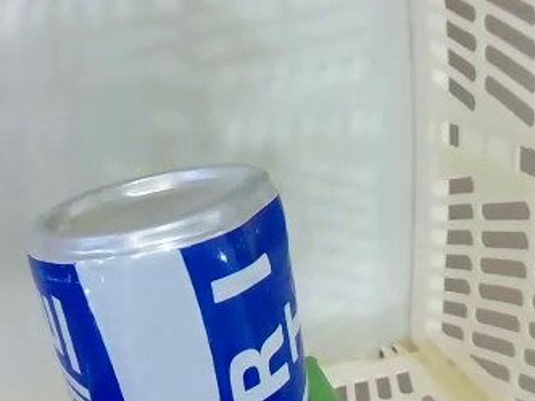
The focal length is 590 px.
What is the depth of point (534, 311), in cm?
18.5
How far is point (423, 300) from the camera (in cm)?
27.1
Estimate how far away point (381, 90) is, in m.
0.247
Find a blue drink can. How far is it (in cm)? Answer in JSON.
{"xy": [161, 272], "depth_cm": 9.5}
